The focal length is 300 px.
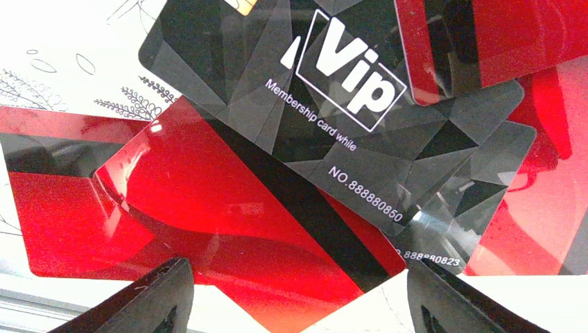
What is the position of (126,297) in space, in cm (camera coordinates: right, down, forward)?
(-3.9, 3.1, 6.9)

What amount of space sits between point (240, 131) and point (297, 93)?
18 millimetres

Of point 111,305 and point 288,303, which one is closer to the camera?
point 111,305

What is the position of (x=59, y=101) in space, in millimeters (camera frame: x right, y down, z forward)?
(-60, -16, 75)

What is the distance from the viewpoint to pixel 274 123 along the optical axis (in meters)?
0.080

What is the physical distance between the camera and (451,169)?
89mm

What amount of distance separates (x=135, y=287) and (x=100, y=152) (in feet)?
0.119

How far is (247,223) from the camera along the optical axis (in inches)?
3.51

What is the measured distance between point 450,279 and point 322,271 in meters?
0.039

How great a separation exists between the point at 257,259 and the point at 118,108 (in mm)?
58

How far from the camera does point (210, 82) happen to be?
7.5cm

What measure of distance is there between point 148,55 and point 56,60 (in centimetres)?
2.2

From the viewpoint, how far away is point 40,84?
74mm

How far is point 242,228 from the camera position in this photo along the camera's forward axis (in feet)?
0.294

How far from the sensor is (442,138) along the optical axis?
0.085m

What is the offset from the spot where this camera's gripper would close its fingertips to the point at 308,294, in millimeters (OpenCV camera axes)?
(3, 9, 7)

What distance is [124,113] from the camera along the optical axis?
0.254 ft

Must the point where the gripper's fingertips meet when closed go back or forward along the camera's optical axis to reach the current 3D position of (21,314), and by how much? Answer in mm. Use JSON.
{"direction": "forward", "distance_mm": 20}

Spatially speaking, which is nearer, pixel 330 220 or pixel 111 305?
pixel 111 305

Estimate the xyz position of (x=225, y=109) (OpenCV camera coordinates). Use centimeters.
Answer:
(-1.8, -1.4, 7.8)

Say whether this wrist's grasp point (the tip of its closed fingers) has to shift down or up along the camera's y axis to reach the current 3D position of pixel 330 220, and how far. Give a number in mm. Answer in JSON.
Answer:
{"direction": "up", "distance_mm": 18}

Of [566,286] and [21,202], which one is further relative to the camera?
[566,286]

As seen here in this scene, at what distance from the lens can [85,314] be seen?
0.205 feet

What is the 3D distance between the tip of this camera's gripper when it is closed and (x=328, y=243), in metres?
0.013
